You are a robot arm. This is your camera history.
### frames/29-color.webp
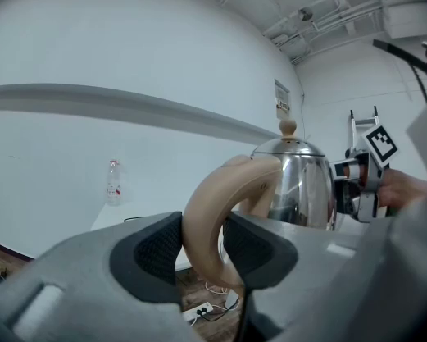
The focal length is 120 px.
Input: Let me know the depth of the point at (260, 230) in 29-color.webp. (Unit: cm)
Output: 7.9 centimeters.
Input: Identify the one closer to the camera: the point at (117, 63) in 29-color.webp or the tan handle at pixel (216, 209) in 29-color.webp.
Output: The tan handle at pixel (216, 209) in 29-color.webp.
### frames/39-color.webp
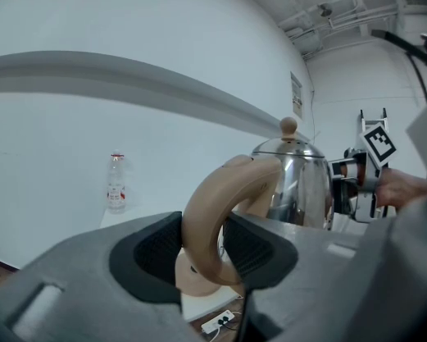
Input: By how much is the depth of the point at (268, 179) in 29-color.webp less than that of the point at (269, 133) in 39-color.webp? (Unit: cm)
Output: 106.4 centimeters.
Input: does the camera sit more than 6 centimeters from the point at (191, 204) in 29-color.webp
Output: Yep.
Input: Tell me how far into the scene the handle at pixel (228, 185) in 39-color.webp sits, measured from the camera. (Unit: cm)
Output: 9.9 centimeters.
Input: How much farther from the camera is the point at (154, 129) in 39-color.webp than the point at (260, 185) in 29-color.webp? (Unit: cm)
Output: 49.7 centimeters.
